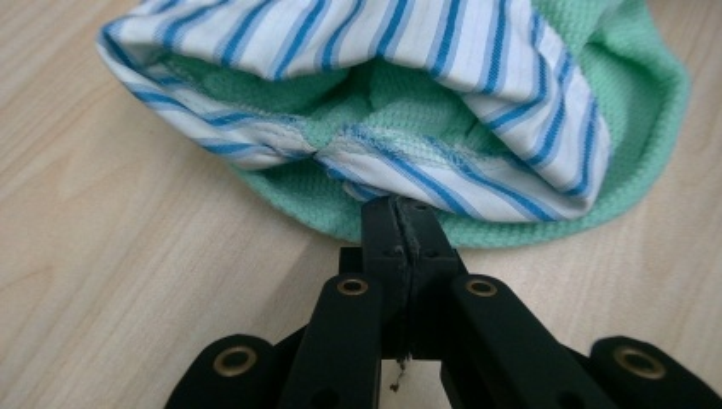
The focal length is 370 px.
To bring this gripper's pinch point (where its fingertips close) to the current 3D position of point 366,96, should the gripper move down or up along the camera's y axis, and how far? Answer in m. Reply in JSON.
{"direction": "up", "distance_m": 0.040}

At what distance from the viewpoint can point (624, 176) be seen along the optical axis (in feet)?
0.401

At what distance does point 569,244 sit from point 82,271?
6.19 inches

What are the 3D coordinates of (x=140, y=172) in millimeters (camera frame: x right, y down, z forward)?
(-74, -11, 124)

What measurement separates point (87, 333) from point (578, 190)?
14.7cm

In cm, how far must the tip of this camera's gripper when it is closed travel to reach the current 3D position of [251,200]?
4.8

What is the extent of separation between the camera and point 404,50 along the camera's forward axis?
0.308 feet

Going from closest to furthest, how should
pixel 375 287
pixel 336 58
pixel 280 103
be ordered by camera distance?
pixel 375 287, pixel 336 58, pixel 280 103

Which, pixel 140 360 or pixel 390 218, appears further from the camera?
pixel 140 360

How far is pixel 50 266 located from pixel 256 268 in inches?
2.52

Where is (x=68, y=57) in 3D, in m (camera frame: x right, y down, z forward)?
(-0.107, -0.054, 0.135)

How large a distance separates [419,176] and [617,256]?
3.18 inches

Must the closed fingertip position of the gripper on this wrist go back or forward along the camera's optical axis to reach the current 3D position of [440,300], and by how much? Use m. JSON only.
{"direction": "back", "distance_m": 0.037}

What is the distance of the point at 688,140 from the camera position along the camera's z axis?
0.136 meters

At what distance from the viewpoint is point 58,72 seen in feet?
0.436

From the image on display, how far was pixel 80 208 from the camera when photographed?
0.120m

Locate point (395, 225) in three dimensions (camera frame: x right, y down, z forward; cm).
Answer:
(0.8, 0.5, 8.6)

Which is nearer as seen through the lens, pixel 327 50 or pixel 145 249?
pixel 327 50

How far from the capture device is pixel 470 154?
11.6 cm

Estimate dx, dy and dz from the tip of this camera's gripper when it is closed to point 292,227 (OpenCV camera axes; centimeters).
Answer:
(-3.2, 0.0, 0.7)

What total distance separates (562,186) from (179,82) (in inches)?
4.35

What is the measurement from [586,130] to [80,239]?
0.517 ft

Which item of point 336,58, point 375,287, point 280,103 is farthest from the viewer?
point 280,103

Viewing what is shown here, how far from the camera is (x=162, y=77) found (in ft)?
0.315

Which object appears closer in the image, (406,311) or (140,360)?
(406,311)

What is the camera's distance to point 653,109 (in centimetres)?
12.9

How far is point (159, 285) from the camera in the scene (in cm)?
11.4
